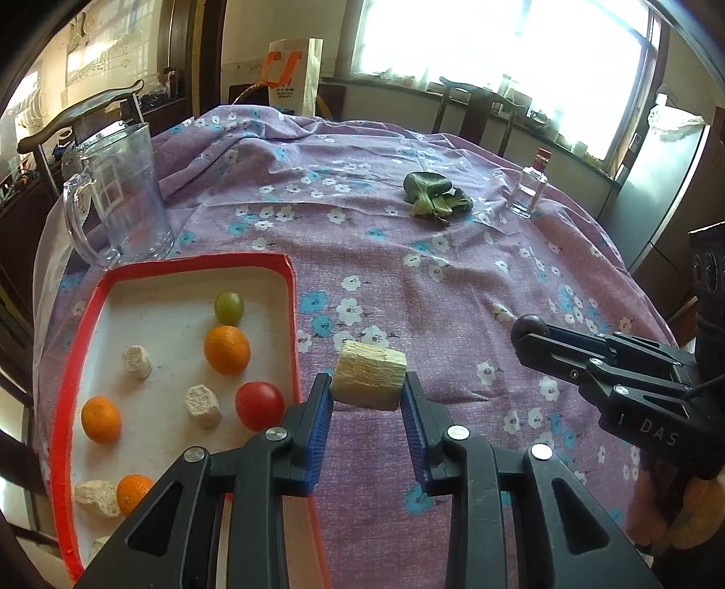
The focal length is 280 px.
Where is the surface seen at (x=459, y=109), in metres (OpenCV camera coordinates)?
(0.484, -1.053, 1.123)

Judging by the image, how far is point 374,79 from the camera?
3.755 ft

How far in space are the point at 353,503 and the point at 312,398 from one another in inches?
3.96

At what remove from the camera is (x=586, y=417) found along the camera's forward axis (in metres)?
0.201

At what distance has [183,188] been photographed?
31.3cm

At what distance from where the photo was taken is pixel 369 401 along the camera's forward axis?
0.111m

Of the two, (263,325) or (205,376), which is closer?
(205,376)

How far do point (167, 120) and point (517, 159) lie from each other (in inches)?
73.82

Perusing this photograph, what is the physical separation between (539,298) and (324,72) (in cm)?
164.4

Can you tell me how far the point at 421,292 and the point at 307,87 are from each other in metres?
0.705

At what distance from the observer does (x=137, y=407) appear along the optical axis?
5.89 inches

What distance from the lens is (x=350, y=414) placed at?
0.611 ft

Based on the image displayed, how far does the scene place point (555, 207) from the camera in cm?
41.9

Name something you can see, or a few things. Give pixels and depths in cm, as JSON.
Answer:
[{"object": "red-rimmed tray", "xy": [290, 290], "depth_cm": 22.1}, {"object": "purple floral tablecloth", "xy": [453, 281], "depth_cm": 28.5}]

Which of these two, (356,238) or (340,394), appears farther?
(356,238)

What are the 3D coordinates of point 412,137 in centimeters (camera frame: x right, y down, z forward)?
(13.7, -53.1, 72.8)

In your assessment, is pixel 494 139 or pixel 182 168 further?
pixel 494 139

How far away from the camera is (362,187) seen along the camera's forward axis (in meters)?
0.394
